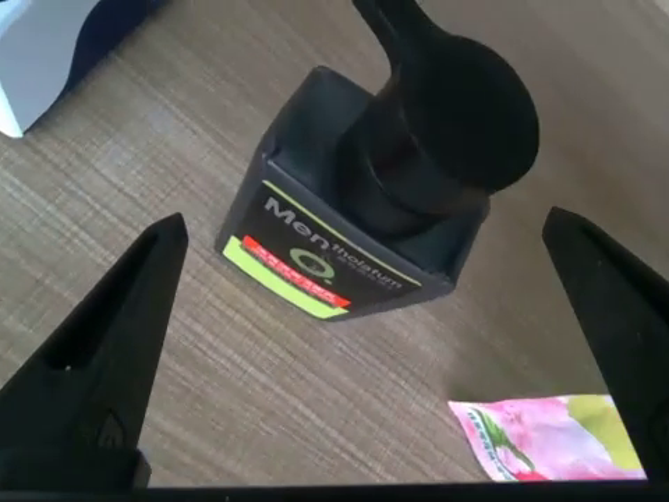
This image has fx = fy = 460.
Point x=562, y=137 and point x=166, y=191: which one is nearer to the camera? Reply in plain English.
That's point x=166, y=191.

point x=124, y=176 further than 4.3in from cam
True or false?
True.

Where along the depth axis is point x=128, y=71, counting from the camera? Round it. Reply in plain English.
I'd say 8in.

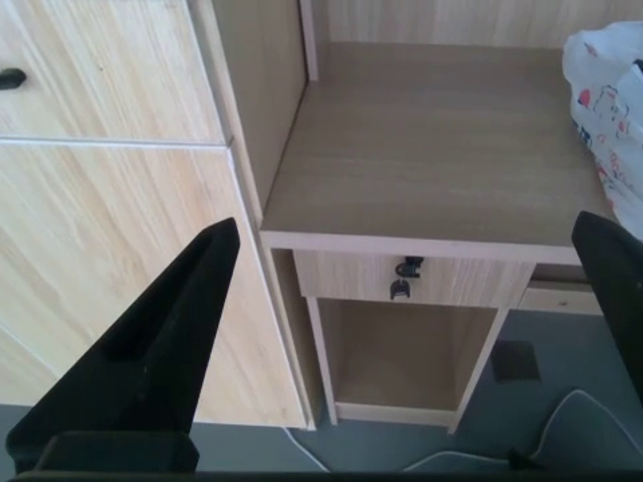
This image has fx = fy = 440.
Point x=60, y=220 and point x=521, y=324: which one is nearer to the camera? Reply in plain English.
That's point x=60, y=220.

point x=579, y=364 further than 20in from cam
True or false?
True.

Where along the depth axis is point x=235, y=150, counting from the camera? Round it. Reply in plain English.
I'd say 17in.

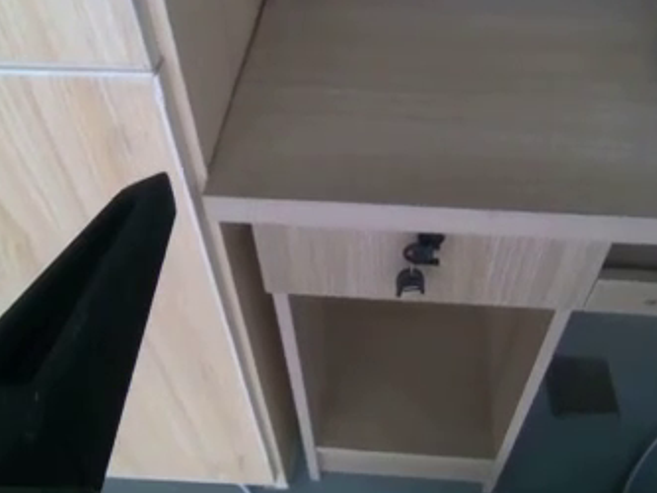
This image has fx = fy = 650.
Point x=89, y=48 and point x=354, y=326: which one is nearer to the camera? Reply in plain English.
That's point x=89, y=48.

point x=158, y=466 further than 90in from cam
True or false?
False.

Where along the depth axis is point x=186, y=326, counting from the camera? Round it. Reply in plain English.
I'd say 25in.

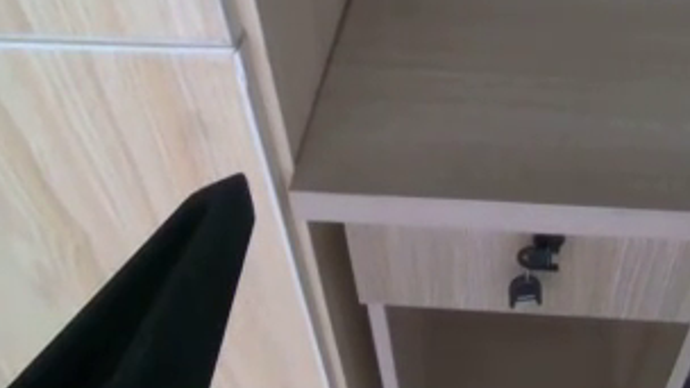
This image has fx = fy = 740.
Point x=489, y=293 and point x=250, y=14: which one is nearer to the camera? Reply in plain English.
That's point x=250, y=14.

point x=275, y=48 further than 10in from cam
True or false?
True.

Where along the depth axis is point x=532, y=334, counting from the camera? Round it. Reply in plain English.
I'd say 41in.

